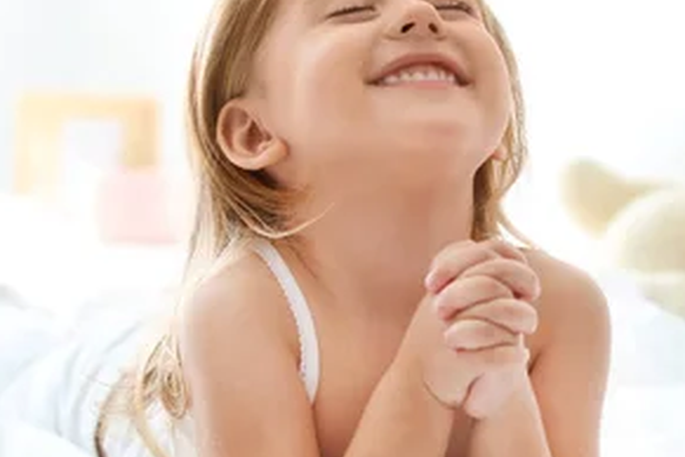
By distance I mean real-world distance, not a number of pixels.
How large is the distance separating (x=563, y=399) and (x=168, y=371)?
0.31 meters

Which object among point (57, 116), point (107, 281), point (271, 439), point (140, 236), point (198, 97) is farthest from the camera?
point (57, 116)

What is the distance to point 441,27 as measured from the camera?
3.35 feet

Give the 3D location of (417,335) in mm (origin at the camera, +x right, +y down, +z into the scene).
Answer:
(44, 62, 941)

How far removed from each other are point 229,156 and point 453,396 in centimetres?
27

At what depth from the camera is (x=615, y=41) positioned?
271 cm

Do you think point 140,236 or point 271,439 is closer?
point 271,439

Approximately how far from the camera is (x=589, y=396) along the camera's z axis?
105 cm

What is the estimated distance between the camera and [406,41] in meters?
1.01

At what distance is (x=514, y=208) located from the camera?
247cm

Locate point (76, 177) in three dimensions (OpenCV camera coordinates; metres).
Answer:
(-0.50, -0.10, 3.05)

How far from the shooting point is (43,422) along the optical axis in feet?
4.88

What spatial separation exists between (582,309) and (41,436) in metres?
0.54

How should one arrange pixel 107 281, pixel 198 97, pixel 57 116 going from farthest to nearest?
pixel 57 116 → pixel 107 281 → pixel 198 97

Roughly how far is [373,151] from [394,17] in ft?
0.29

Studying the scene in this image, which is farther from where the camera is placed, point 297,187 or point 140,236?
point 140,236

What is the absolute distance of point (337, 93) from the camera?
3.32ft

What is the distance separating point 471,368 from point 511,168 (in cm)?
35

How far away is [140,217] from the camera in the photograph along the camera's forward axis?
2.87 m

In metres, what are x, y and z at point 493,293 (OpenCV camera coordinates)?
(0.08, 0.04, 0.91)

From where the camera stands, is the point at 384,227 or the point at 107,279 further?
the point at 107,279

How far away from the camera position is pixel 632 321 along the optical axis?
1559mm

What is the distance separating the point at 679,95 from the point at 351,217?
5.32 feet
